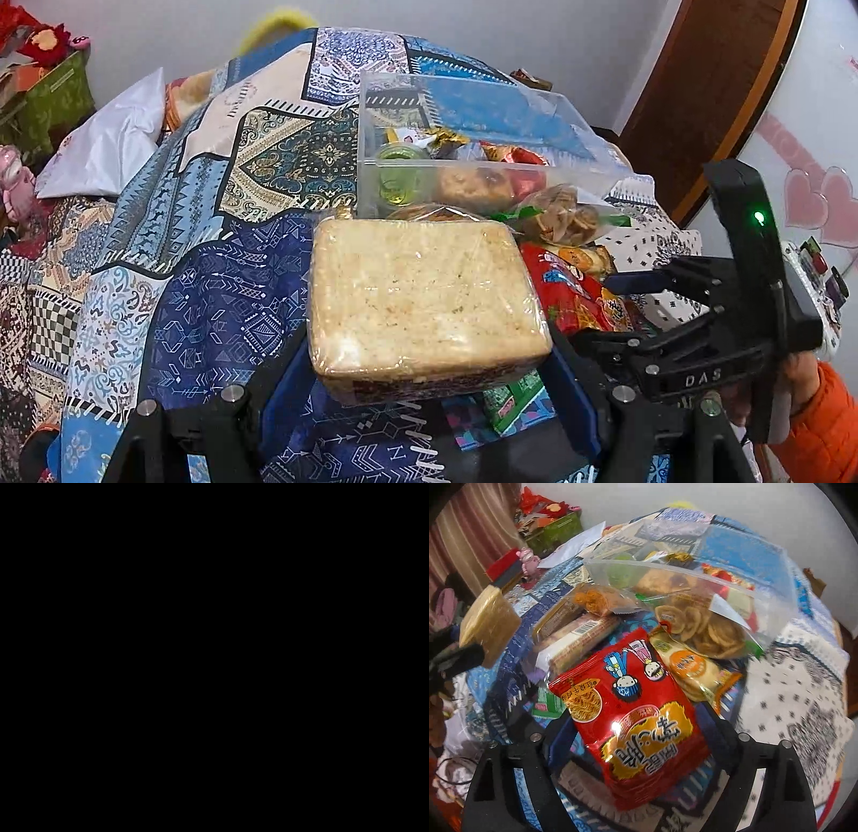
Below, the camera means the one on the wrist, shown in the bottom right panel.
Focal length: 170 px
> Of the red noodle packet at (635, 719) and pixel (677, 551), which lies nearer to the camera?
the red noodle packet at (635, 719)
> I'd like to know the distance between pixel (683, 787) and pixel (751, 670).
11.8 centimetres
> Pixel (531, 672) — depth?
12.6 centimetres
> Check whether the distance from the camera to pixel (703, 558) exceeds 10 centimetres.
yes
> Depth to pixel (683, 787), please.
9.1 centimetres
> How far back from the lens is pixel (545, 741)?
6.6 centimetres
